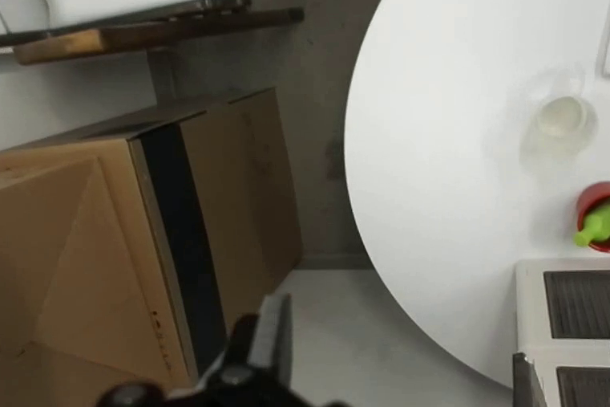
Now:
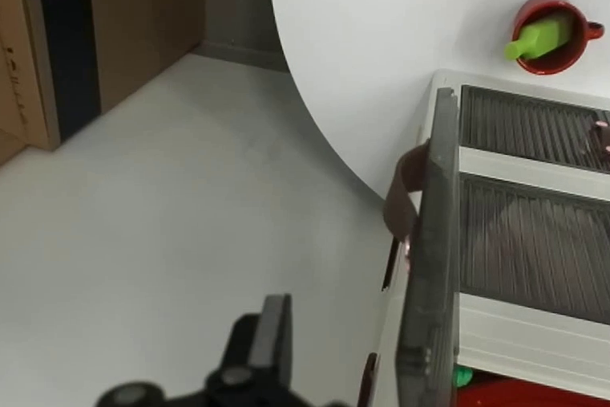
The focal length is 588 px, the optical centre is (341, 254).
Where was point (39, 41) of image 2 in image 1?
[177, 299]
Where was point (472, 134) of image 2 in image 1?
[563, 317]
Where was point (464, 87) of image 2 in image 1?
[546, 274]
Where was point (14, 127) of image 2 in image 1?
[161, 374]
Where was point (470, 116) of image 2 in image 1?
[558, 300]
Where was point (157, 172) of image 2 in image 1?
hidden
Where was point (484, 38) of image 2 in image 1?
[554, 227]
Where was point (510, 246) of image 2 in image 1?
out of view
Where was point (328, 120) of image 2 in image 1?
[428, 321]
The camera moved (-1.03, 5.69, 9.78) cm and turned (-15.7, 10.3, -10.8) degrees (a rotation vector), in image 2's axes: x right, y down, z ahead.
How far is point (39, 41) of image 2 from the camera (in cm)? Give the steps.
In image 1: (177, 299)
Lens distortion: small
Without the rotation = (177, 299) rotated by (15.7, -10.3, 10.8) degrees = (60, 88)
Parallax in y = 88 - 41 = 47 px
Pixels from centre = 88 - 254 = -166 px
Depth = (focal length * move down - pixels from centre * move ahead) / parallax = (588 * 5.69 - (-166) * 9.78) / 47 = (3345.72 - (-1623.48)) / 47 = 4969.2 / 47 = 105.7 cm
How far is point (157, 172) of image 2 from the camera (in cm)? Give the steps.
In image 1: hidden, so can't triangulate
Depth ≈ 116.6 cm
